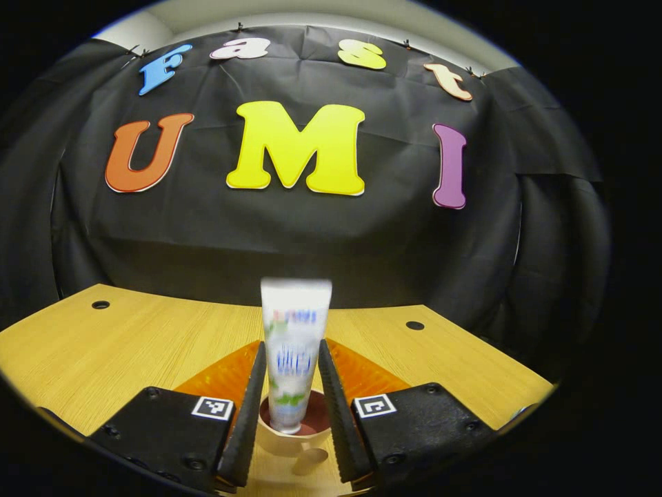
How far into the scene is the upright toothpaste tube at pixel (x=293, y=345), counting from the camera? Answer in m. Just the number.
0.122
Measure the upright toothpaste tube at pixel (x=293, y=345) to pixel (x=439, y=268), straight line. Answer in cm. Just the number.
60.2
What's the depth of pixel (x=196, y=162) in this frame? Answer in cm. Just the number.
43.8
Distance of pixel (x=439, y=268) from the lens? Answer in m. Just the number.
0.609
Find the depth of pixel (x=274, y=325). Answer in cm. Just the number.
12.1
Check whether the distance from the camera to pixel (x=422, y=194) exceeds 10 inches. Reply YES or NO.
YES
